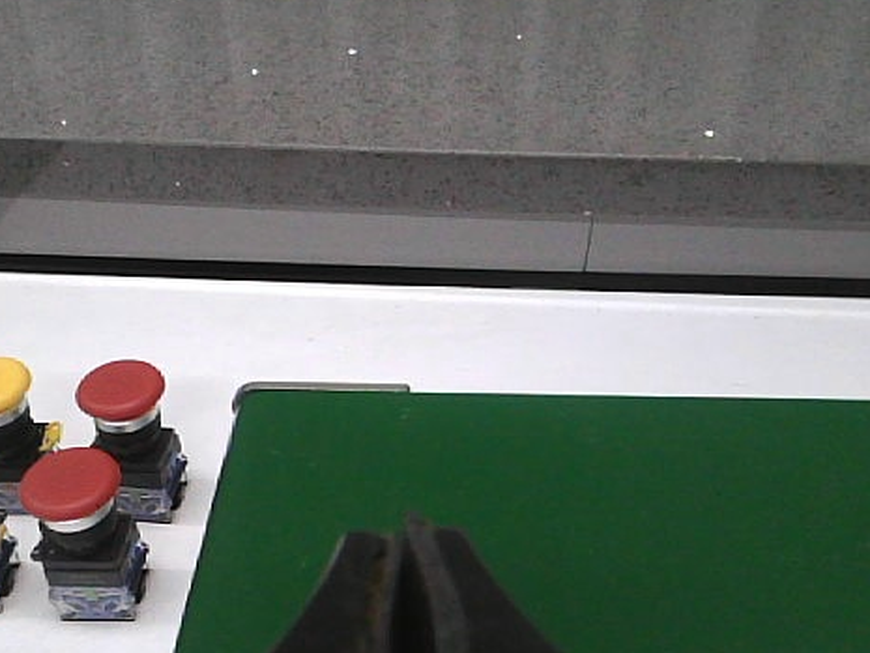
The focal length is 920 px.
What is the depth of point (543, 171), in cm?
54.0
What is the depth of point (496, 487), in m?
0.369
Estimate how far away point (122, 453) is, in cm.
41.7
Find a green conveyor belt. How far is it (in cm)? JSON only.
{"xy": [721, 551], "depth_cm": 34.3}
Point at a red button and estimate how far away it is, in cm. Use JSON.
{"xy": [68, 485], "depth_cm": 36.1}
